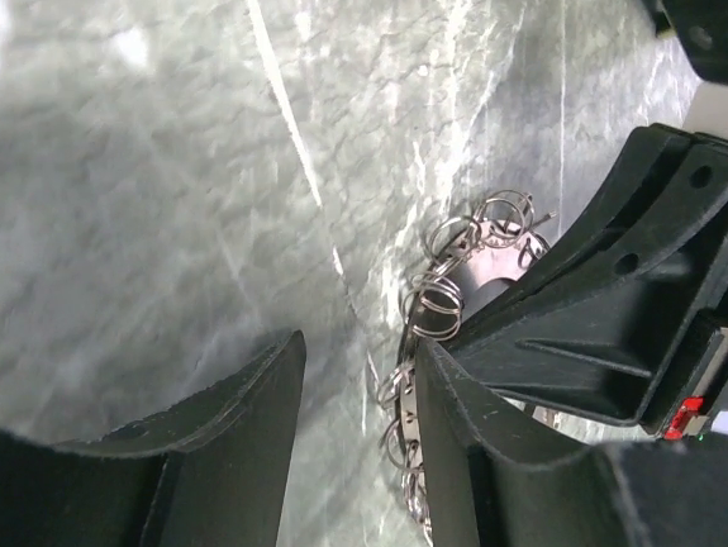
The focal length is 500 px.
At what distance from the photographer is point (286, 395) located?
12.7cm

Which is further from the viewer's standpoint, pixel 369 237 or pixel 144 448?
pixel 369 237

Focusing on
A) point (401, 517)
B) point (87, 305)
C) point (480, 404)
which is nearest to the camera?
point (480, 404)

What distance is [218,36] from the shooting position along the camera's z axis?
0.13 metres

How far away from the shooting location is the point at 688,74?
18.20 inches

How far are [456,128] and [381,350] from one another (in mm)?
98

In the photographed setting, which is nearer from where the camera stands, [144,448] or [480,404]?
[144,448]

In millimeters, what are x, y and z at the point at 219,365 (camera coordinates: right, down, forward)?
(-40, 25, 137)

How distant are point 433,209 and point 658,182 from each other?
8.1cm

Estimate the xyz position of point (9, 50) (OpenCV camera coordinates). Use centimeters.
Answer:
(-7.1, -4.5, 10.2)

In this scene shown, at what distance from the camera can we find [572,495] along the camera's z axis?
0.124 feet

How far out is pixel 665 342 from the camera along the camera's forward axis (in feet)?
0.53

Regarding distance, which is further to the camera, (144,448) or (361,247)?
(361,247)

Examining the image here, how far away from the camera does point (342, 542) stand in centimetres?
17.2

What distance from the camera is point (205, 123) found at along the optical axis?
0.13 metres

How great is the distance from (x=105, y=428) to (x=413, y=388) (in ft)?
0.36

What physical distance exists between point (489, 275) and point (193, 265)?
0.472 ft

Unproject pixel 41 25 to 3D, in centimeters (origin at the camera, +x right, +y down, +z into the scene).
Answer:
(-6.7, -5.2, 10.6)

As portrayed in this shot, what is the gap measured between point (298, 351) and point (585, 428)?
10.24 inches

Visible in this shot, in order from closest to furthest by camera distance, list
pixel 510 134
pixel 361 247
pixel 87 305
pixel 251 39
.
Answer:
pixel 87 305
pixel 251 39
pixel 361 247
pixel 510 134

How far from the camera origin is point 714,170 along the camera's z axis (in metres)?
0.14

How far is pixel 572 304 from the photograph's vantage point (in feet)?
0.54
